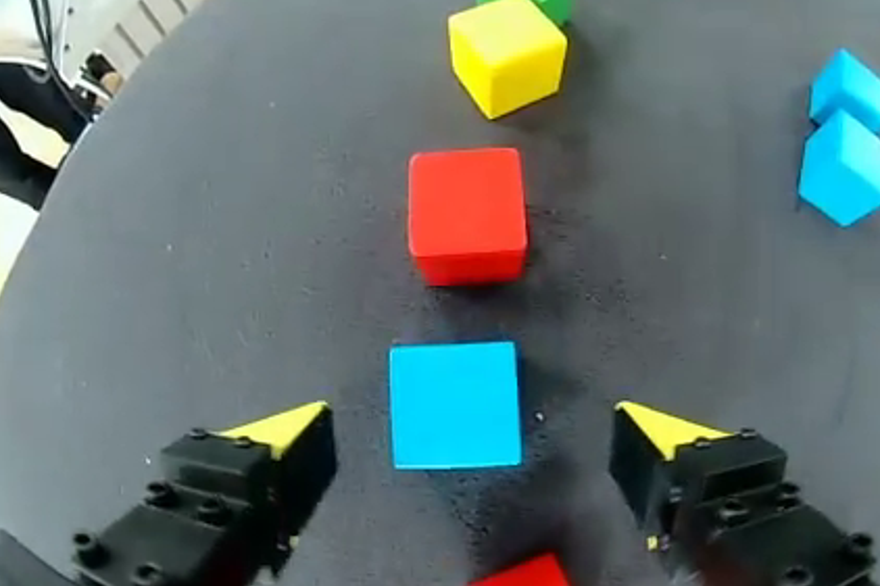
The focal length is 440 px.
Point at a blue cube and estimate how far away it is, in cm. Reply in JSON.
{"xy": [457, 405], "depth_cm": 9.7}
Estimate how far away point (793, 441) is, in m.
0.117
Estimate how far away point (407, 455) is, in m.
0.094
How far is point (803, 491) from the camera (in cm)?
11.0
